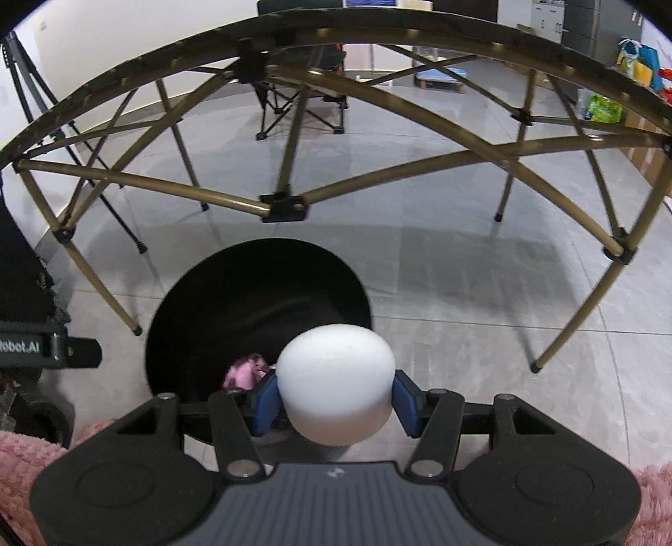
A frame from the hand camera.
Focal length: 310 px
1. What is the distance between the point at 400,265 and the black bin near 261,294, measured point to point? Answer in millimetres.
Around 360 mm, point to point.
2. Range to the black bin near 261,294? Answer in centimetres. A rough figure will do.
Maybe 39 cm.
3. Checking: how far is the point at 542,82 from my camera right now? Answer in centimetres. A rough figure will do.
The point at 542,82 sits about 185 cm away.
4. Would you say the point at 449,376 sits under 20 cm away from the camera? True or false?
false
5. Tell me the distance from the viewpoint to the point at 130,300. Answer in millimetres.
Roughly 653 mm from the viewpoint.
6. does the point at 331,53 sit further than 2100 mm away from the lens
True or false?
false
